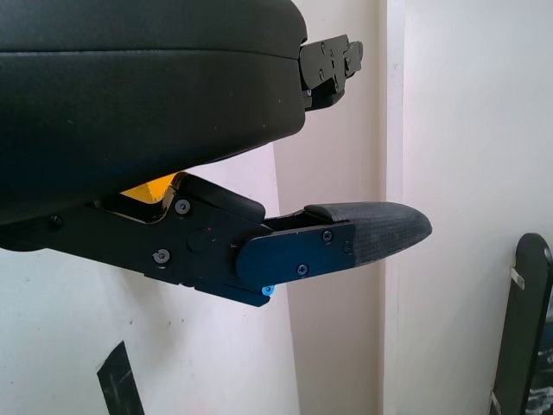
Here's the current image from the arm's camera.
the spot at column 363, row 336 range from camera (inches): 21.5
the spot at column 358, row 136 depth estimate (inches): 17.5
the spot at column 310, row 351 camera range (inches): 22.4
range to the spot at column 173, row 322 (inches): 9.6
